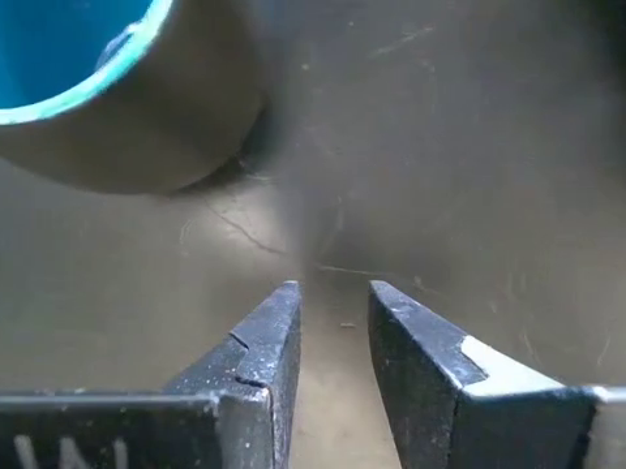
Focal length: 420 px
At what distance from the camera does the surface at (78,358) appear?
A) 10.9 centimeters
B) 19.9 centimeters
B)
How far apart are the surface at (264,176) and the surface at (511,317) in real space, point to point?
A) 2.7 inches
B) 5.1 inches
B)
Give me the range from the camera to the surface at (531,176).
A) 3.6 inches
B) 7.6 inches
B)
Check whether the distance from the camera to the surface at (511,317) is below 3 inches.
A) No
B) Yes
A)
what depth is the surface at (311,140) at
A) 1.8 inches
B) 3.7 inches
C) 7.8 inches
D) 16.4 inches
C)
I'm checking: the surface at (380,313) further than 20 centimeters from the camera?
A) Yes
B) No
B)
